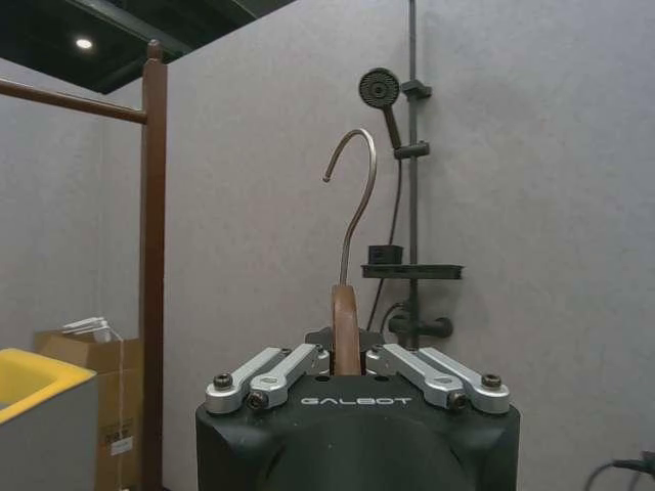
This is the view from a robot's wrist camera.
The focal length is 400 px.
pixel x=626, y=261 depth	0.94 meters
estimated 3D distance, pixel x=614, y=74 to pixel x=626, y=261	0.46 meters
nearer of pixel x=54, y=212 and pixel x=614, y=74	Pixel x=614, y=74
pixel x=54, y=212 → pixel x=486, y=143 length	2.06 meters
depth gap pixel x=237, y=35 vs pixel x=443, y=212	0.54 meters
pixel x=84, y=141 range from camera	2.13 meters
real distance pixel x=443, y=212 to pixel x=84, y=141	1.94 meters
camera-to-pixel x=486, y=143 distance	1.14 meters
